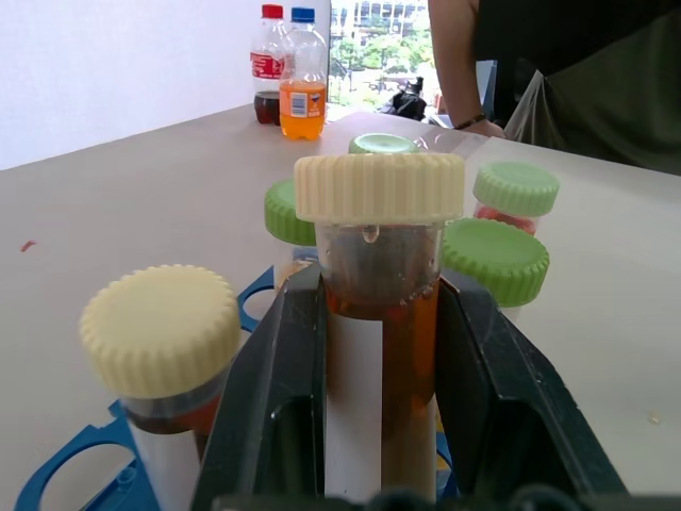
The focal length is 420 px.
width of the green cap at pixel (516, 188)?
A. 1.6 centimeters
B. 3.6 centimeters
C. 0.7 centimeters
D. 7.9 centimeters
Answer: B.
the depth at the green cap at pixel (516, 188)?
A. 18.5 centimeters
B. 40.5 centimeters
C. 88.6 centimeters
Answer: A.
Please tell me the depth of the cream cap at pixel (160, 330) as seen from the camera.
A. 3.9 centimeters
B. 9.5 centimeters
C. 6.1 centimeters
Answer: B.
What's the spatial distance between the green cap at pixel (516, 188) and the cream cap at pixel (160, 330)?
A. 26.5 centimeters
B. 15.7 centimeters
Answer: B.
